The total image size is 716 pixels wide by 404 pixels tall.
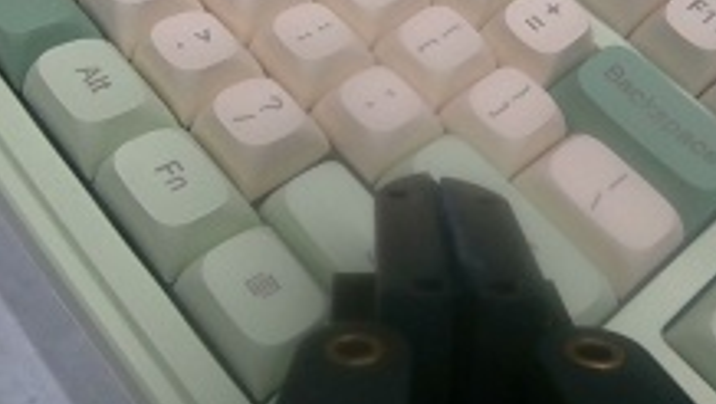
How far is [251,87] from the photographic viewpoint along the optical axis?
122 mm

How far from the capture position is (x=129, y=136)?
4.63 inches

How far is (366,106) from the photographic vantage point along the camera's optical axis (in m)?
0.124

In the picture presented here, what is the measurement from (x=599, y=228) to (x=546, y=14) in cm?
4.5

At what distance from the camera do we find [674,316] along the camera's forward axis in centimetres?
11.6

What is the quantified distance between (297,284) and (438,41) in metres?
0.056

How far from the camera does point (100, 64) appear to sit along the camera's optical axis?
0.400 feet

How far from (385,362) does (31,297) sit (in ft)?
0.277

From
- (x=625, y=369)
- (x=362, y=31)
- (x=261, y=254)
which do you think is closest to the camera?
(x=625, y=369)

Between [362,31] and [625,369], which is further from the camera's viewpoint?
[362,31]

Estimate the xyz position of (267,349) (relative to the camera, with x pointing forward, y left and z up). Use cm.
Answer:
(9.9, 1.2, -2.1)

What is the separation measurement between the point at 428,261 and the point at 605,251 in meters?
0.047

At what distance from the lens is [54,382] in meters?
0.120

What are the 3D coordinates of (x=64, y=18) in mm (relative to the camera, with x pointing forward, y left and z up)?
(127, 51, 32)

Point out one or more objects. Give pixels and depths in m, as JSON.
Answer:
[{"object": "dark green backspace key", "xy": [648, 129], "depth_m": 0.125}]

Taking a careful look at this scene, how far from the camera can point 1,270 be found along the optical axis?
0.129 m

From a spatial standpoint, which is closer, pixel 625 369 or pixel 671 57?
pixel 625 369

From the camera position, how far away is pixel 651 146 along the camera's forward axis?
0.406 ft
